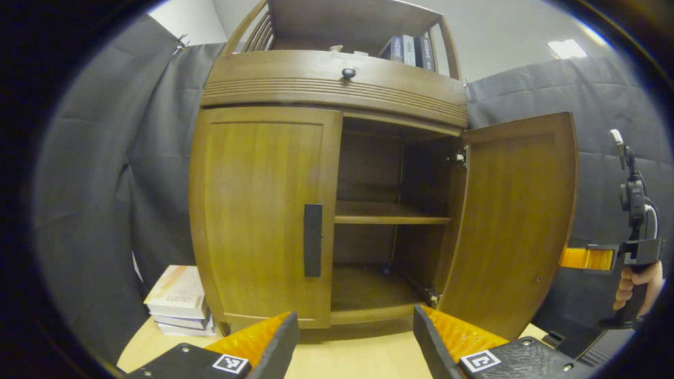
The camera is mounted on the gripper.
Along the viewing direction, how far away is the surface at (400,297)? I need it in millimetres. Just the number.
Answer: 593
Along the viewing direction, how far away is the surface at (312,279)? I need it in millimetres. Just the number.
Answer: 434
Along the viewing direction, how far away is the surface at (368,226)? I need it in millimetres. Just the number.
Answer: 850
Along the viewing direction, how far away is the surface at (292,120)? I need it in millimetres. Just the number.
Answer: 394
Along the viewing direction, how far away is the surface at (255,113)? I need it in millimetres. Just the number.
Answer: 379
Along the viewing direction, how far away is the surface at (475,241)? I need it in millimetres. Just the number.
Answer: 393
